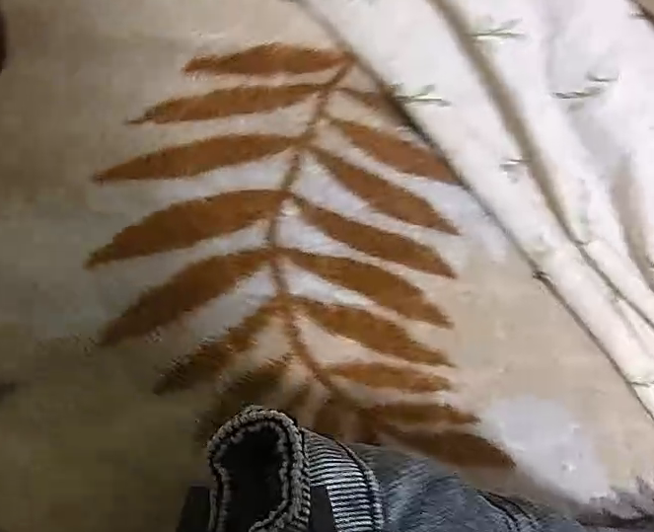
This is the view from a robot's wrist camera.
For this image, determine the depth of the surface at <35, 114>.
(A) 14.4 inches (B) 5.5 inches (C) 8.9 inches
B
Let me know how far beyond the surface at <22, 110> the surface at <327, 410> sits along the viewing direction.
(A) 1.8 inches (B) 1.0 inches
B
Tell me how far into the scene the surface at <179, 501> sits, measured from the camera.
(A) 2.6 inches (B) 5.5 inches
B
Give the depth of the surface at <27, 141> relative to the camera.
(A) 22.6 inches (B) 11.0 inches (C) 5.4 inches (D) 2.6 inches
C
